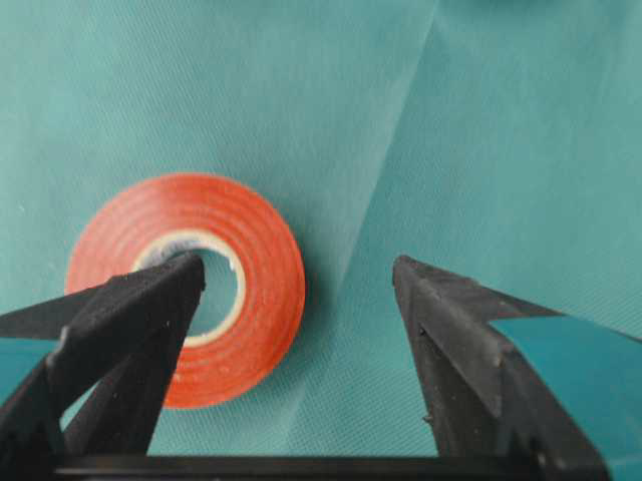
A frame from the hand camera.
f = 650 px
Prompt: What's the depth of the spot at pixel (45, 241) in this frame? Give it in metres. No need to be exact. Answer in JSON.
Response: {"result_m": 0.22}

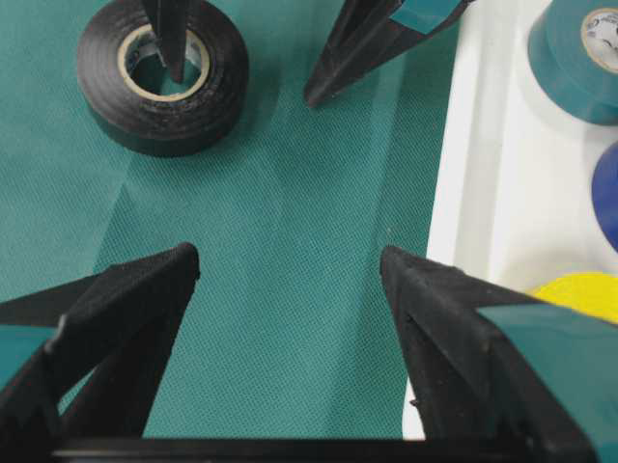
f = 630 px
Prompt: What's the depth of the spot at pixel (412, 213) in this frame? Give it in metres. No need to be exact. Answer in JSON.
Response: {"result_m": 0.28}

